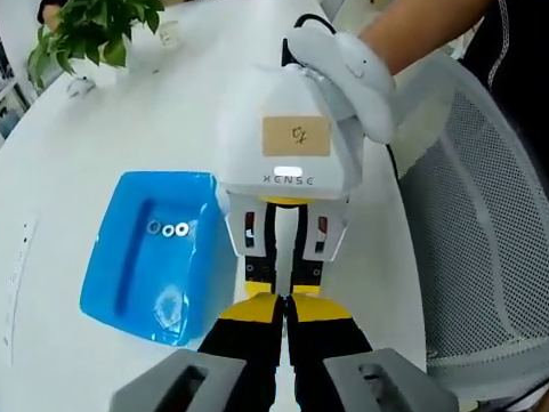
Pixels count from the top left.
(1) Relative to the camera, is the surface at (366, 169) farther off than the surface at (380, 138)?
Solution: yes
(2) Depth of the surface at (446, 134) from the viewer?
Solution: Roughly 26.1 centimetres.
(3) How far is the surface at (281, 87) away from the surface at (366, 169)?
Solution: Around 24.5 centimetres, point to point.
